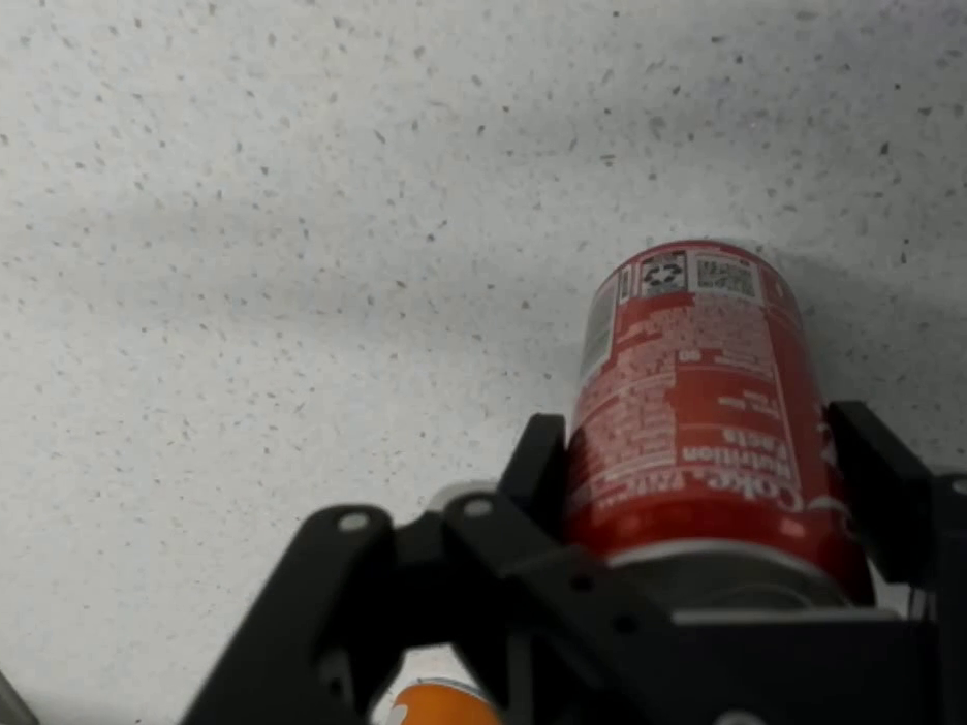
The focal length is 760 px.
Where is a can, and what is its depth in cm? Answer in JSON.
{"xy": [705, 502], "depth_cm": 12.0}
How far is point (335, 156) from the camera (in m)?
0.203
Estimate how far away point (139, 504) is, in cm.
31.7
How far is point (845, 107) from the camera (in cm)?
16.6
